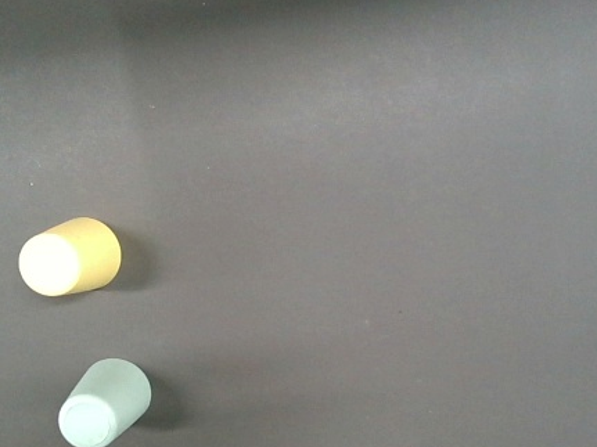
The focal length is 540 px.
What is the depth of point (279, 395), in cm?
58.3
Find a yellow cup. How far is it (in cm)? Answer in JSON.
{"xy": [72, 258], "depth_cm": 47.8}
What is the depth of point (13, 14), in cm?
51.9
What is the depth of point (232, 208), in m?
0.548
